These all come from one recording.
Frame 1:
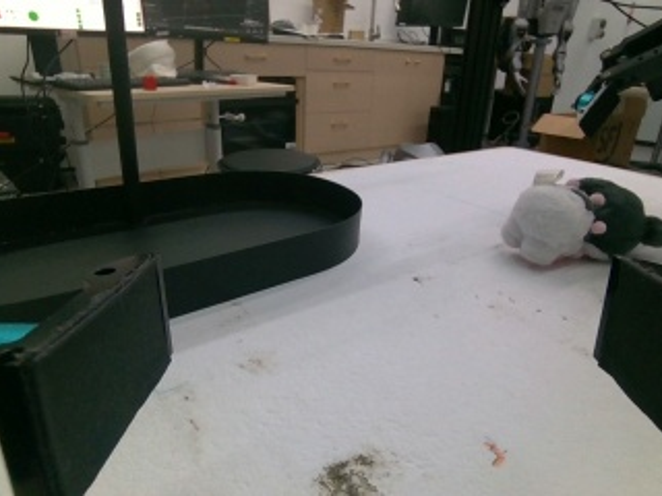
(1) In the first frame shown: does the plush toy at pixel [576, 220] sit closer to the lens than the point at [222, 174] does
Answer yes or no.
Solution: yes
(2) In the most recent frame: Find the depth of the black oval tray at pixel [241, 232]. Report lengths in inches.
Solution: 13.9
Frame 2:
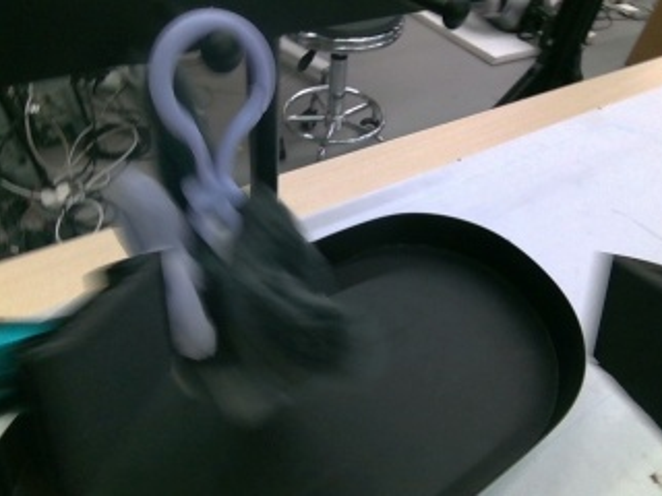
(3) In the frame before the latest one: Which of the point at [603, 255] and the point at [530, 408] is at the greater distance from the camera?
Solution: point at [603, 255]
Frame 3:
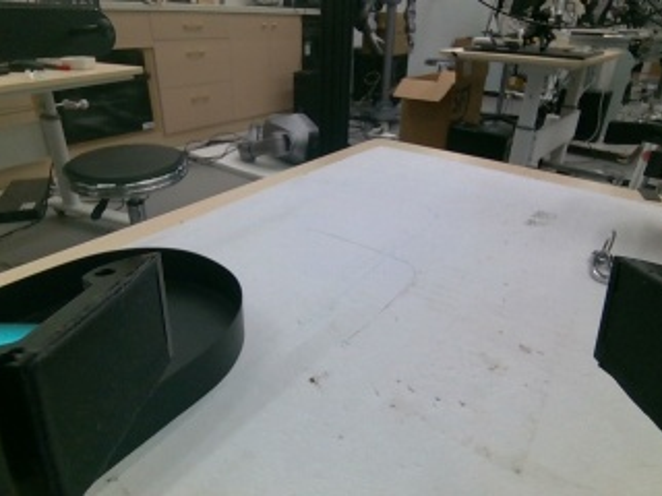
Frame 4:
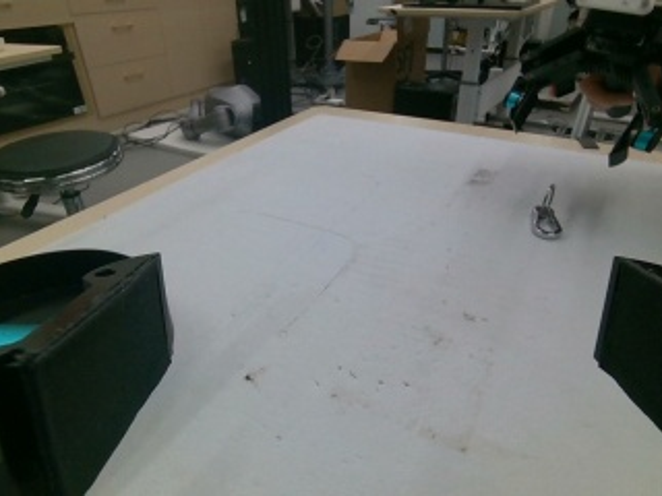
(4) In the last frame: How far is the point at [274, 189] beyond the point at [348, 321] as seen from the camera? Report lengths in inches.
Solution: 7.0
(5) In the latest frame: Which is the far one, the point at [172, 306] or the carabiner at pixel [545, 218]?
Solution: carabiner at pixel [545, 218]
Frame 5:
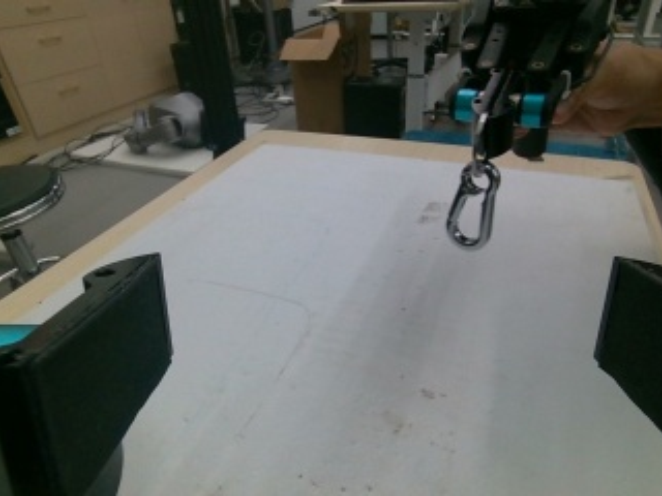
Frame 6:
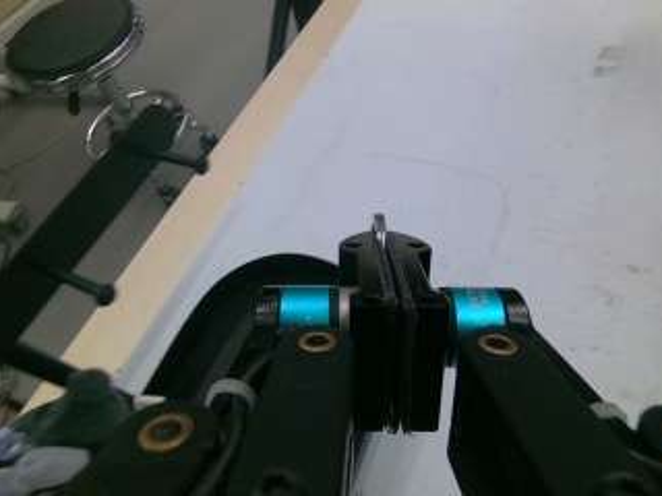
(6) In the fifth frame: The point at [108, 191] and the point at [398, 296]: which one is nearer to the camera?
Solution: point at [398, 296]
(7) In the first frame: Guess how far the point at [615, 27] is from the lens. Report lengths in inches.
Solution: 133.0
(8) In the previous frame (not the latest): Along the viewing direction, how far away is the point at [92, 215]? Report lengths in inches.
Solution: 75.4
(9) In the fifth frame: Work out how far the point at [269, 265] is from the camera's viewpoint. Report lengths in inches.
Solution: 16.7
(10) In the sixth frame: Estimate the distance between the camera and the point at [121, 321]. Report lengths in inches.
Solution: 15.9
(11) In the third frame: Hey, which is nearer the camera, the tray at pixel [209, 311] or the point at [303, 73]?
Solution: tray at pixel [209, 311]
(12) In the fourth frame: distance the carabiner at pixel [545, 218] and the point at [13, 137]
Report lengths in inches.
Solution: 106.7
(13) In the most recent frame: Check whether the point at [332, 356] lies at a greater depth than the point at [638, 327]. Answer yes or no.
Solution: no
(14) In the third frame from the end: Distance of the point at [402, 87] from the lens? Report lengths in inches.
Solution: 87.6
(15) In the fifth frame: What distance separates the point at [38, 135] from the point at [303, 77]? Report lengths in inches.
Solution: 59.9
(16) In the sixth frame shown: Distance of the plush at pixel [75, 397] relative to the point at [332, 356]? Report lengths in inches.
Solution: 6.7
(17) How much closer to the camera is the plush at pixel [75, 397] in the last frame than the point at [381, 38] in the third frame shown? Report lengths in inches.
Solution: 130.0
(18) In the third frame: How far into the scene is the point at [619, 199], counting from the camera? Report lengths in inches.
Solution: 22.1
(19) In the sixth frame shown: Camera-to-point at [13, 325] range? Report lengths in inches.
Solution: 7.0
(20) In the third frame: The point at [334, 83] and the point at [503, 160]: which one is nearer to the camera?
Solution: point at [334, 83]
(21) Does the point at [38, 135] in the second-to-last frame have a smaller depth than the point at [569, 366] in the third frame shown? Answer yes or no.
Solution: no
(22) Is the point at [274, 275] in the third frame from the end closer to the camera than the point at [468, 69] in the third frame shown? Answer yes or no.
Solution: yes
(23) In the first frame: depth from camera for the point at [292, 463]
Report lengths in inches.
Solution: 6.3
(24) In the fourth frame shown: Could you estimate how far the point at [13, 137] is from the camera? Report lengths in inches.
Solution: 91.4
